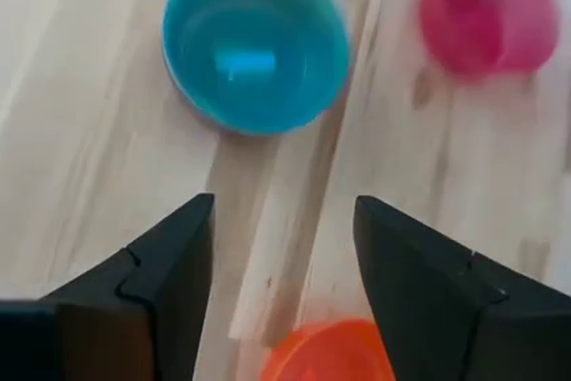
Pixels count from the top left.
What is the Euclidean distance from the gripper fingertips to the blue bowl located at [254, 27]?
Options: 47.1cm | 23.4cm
23.4cm

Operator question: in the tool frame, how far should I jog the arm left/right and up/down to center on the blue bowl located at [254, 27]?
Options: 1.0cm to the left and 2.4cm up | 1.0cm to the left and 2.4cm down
1.0cm to the left and 2.4cm up

